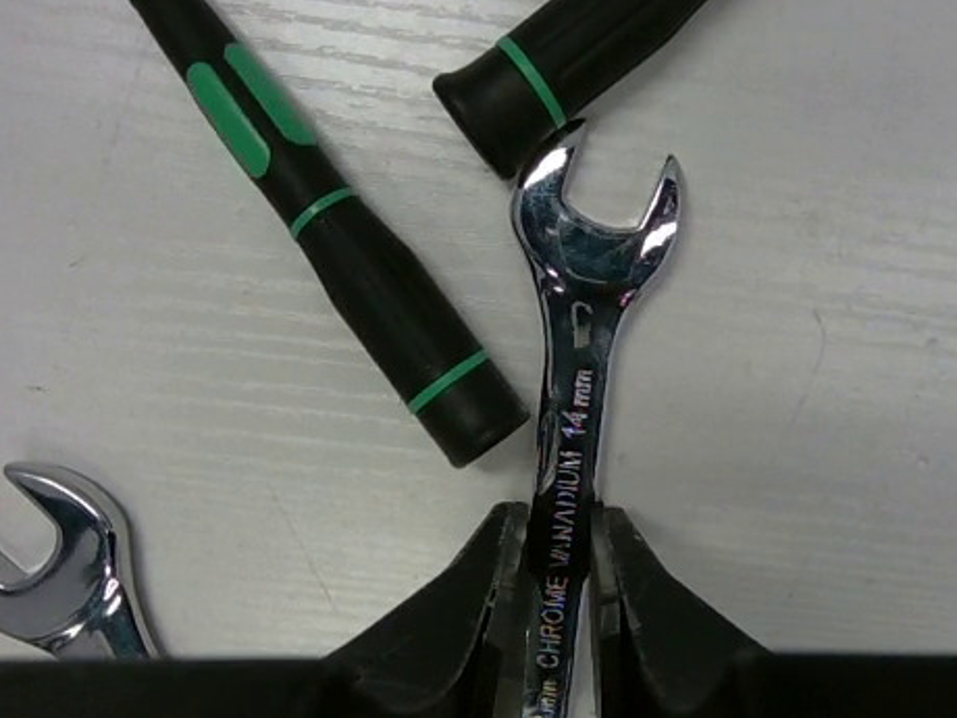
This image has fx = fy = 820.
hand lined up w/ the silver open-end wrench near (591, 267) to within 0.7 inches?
No.
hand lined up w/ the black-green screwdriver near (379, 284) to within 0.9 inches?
No.
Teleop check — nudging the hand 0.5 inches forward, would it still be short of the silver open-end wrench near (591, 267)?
Yes.
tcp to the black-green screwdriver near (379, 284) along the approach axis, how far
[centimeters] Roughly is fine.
2
